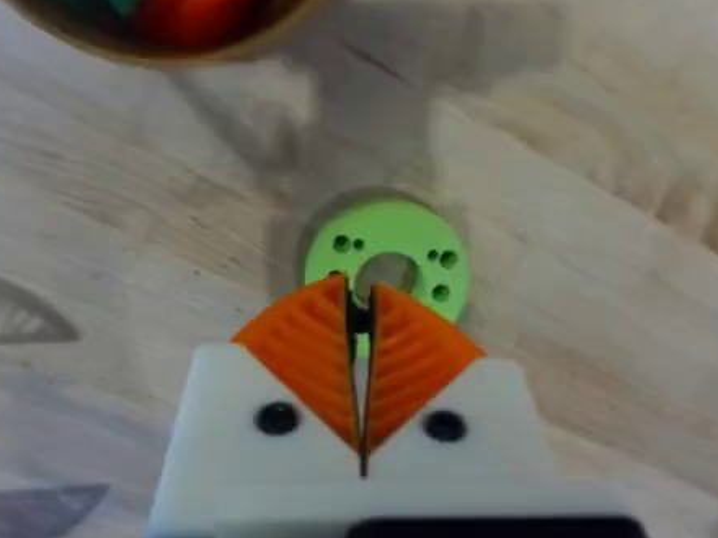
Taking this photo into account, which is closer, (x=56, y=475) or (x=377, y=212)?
(x=377, y=212)

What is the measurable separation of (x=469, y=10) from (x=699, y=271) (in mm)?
205

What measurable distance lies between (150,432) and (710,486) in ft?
1.202

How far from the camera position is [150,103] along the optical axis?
0.944ft

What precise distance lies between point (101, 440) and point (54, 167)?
0.159m

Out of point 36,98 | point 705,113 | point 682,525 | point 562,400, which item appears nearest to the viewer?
point 36,98

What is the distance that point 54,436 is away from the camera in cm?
34.1

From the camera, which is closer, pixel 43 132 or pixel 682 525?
pixel 43 132

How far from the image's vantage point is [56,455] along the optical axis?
34.5 centimetres

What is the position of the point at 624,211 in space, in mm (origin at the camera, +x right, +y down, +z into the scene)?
(149, -33, 336)

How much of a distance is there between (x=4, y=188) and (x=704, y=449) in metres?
0.446

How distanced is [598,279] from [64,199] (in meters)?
0.295

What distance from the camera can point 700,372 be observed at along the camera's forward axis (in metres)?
0.378

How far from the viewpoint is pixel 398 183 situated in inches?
12.43

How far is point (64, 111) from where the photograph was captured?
0.933 ft

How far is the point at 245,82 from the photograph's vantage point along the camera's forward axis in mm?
290

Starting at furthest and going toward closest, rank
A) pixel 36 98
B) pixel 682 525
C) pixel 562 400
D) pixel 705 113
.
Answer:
pixel 682 525
pixel 562 400
pixel 705 113
pixel 36 98

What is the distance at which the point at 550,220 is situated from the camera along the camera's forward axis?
13.11 inches

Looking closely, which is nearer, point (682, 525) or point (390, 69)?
point (390, 69)

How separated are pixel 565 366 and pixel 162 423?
0.792ft

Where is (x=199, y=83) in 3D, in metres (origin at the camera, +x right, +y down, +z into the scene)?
(-0.077, -0.090, 0.287)

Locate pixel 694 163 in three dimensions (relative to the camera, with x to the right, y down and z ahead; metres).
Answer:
(0.186, -0.059, 0.332)

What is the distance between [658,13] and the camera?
0.989 ft
